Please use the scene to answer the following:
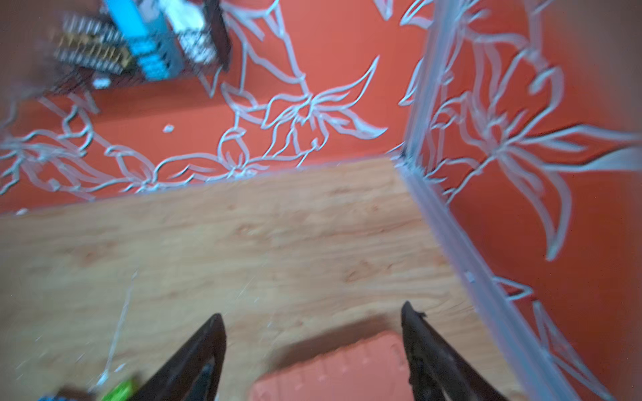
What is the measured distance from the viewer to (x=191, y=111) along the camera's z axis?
483 mm

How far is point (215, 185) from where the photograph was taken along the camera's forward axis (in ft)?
1.851

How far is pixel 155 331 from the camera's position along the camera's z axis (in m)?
0.342

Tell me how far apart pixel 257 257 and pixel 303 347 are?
161 mm

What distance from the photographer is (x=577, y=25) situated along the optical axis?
0.247 metres

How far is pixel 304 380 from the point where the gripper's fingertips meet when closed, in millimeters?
202

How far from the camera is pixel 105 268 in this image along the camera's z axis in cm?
42.7

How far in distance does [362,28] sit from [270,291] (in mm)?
468

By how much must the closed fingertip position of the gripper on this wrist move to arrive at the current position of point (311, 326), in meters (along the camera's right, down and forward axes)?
(-0.006, 0.127, 0.235)

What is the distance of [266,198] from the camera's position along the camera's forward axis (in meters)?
0.517

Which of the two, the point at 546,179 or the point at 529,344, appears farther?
the point at 529,344

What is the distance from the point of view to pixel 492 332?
0.309 m

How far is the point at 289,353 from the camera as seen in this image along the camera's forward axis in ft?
1.017

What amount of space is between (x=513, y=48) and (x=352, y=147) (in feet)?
1.105

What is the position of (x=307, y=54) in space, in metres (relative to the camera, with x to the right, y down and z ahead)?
(-0.015, -0.257, 0.436)

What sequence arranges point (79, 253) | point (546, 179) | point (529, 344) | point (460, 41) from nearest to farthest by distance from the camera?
point (546, 179) < point (529, 344) < point (460, 41) < point (79, 253)

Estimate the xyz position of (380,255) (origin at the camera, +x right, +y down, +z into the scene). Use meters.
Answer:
(0.115, 0.096, 0.395)

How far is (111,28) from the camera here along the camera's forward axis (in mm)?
292

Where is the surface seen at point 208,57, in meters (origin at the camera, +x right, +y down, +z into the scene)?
(-0.142, -0.174, 0.302)

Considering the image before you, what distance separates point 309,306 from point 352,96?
1.342ft

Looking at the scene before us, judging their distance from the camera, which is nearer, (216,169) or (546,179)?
(546,179)

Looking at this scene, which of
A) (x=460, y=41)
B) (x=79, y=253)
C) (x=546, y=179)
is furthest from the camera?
(x=79, y=253)

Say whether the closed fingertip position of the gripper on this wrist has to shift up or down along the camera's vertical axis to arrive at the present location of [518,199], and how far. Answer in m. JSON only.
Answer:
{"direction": "up", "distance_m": 0.046}

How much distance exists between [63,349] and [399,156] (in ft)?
2.374

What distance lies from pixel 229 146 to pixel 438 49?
0.488m

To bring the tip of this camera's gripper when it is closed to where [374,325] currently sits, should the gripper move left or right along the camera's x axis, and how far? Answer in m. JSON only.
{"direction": "right", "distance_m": 0.086}

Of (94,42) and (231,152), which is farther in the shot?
(231,152)
